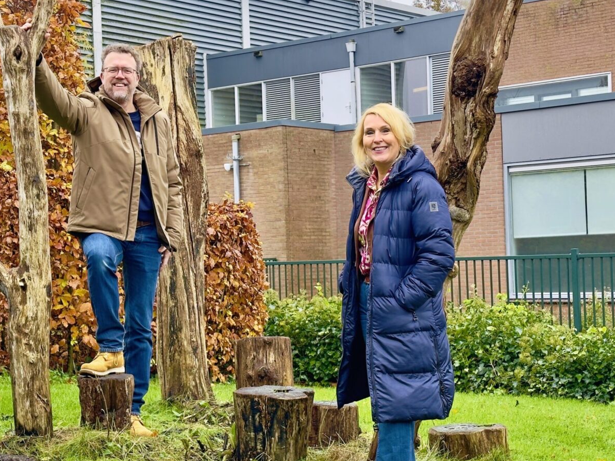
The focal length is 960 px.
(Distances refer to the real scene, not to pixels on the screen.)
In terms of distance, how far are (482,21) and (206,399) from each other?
3.16 m

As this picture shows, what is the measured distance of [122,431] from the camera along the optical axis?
556cm

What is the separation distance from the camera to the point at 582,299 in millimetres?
12718

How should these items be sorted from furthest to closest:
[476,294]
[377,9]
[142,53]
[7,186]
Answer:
[377,9]
[476,294]
[7,186]
[142,53]

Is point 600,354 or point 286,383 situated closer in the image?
point 286,383

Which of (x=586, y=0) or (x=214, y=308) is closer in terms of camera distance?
(x=214, y=308)

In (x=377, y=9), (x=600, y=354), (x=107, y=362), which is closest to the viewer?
(x=107, y=362)

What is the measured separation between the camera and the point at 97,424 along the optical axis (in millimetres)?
5509

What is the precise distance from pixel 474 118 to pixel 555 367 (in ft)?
17.9

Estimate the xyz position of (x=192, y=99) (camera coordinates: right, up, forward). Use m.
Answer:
(-0.86, 0.98, 7.13)

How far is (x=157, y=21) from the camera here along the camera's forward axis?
26.0m

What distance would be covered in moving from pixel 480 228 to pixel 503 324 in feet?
26.5

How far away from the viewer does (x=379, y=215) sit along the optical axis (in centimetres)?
480

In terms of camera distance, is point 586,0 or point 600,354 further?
point 586,0

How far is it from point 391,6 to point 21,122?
100 feet

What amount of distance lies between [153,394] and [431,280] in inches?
159

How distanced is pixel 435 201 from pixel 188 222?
9.09 ft

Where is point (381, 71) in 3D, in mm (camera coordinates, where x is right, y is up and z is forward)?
(1938, 4187, 25546)

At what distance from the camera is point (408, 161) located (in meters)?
4.79

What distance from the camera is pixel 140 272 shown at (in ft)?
18.3

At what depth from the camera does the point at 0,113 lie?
8.81m

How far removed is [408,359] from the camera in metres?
4.67

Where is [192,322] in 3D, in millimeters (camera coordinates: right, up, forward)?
(-824, -662, 6874)
